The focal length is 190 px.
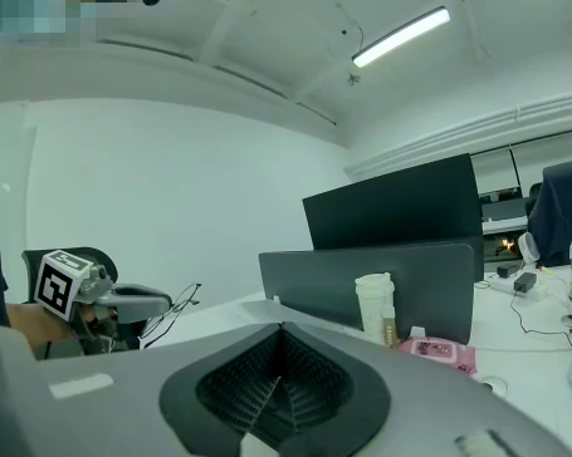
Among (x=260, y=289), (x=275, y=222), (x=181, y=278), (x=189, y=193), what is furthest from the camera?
(x=275, y=222)

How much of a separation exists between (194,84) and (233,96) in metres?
0.53

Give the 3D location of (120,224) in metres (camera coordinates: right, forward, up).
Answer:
(-1.318, 1.225, 0.038)

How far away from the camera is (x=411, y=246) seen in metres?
0.40

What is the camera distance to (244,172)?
2020 millimetres

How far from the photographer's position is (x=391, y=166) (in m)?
2.90

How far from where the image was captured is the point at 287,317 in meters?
0.66

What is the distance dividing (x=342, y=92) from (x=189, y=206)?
320.9 cm

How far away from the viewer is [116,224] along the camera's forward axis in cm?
120.7

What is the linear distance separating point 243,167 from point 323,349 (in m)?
2.13

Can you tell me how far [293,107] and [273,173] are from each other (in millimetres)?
1531

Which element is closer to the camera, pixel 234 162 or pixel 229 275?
pixel 229 275

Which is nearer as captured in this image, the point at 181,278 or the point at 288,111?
the point at 181,278

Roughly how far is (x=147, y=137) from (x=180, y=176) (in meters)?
0.51

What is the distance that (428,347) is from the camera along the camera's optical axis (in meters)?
0.32

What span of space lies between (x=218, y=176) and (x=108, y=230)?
3.621 feet

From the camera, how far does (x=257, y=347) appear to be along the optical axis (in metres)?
0.08

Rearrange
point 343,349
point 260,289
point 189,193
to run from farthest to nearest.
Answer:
1. point 260,289
2. point 189,193
3. point 343,349

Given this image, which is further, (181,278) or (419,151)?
(419,151)

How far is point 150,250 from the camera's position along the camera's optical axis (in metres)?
1.35

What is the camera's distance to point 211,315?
78.1 cm

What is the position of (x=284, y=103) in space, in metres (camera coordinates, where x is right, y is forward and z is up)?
(-0.014, 2.767, 2.029)

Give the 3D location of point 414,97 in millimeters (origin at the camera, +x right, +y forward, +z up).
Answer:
(2040, 2343, 2089)
